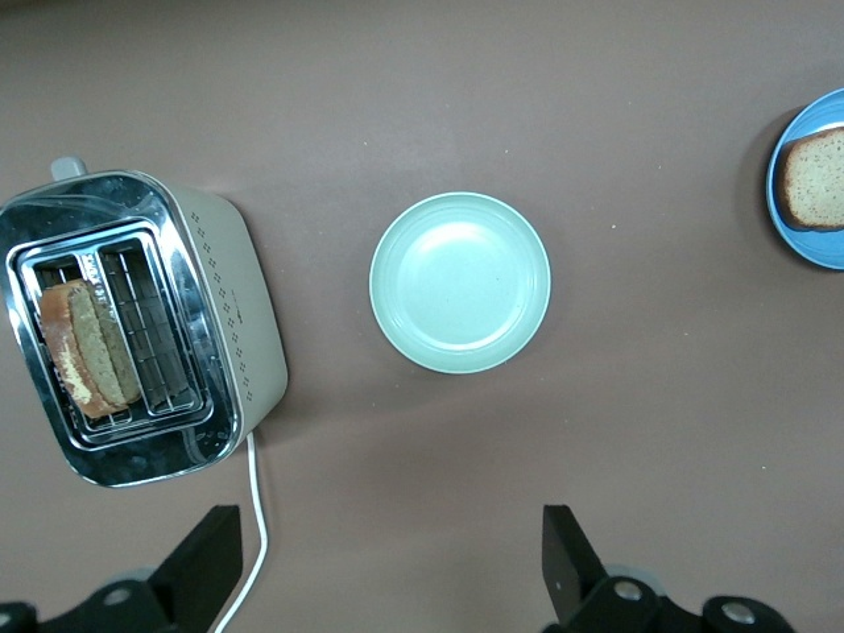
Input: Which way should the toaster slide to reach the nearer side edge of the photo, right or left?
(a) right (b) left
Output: b
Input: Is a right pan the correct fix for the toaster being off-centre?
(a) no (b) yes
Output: a
